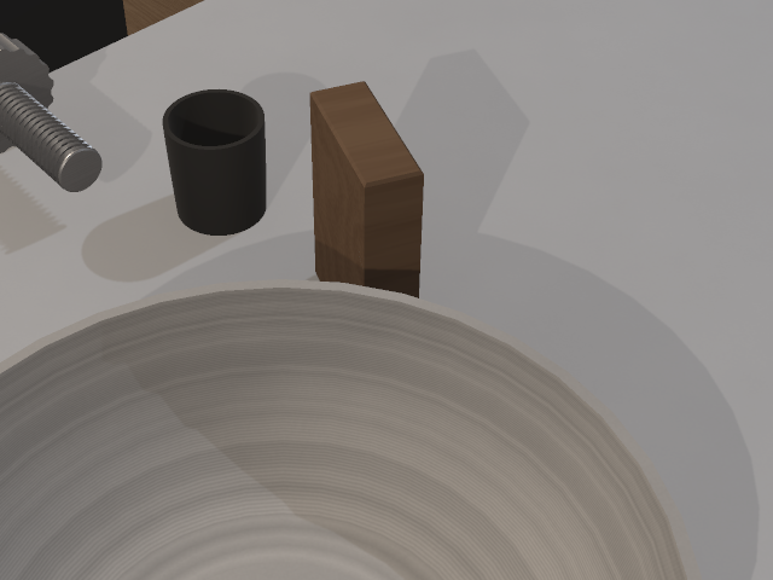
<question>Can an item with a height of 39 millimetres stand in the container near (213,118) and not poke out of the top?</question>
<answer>No.</answer>
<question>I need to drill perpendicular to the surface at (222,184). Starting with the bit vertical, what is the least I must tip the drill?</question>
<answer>88°.</answer>
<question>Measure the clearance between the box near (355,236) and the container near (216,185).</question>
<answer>29 millimetres.</answer>
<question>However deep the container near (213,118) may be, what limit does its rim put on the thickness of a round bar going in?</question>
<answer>28 millimetres.</answer>
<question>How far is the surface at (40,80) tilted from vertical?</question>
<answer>0°.</answer>
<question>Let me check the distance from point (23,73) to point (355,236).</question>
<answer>151 millimetres.</answer>
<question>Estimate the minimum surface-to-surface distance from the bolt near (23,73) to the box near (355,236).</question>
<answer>74 millimetres.</answer>
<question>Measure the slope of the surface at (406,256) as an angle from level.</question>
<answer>90°.</answer>
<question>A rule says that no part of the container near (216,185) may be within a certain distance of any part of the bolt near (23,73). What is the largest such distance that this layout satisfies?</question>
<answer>21 millimetres.</answer>
